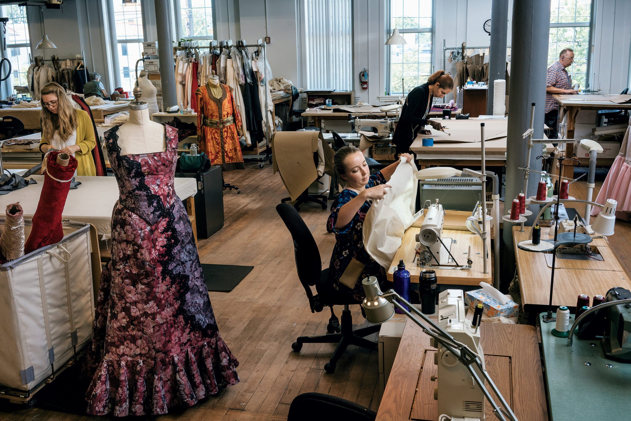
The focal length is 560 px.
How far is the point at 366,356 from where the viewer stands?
3.17 m

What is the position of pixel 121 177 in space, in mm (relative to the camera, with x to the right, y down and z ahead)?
(-873, -149, 2531)

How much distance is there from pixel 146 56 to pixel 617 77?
7.87 m

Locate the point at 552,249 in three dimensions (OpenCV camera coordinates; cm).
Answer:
(116, 19, 275)

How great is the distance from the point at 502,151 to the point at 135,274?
3135mm

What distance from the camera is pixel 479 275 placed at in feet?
8.25

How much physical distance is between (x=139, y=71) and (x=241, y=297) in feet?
29.2

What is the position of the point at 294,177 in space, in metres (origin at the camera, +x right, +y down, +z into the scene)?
(-0.22, -0.35, 5.91)

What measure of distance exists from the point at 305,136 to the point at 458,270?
331 cm

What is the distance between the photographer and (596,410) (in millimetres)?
1537

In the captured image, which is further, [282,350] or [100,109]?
[100,109]

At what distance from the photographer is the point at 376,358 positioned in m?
3.15

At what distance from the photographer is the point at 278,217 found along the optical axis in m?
6.02

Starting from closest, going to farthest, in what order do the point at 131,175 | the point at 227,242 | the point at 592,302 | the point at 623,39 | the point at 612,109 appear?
the point at 592,302
the point at 131,175
the point at 227,242
the point at 612,109
the point at 623,39

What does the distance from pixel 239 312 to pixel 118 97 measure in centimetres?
721

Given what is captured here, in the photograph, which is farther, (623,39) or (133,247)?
(623,39)

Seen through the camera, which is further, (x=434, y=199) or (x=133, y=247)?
(x=434, y=199)

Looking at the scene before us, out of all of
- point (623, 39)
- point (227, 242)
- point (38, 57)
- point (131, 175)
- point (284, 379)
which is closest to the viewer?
point (131, 175)

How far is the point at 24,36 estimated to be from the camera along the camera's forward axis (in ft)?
41.4

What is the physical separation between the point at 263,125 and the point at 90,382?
5.75 meters

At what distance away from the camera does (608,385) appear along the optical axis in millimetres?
1643

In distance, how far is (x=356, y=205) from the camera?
2.68m

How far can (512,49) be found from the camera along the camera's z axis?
326 cm
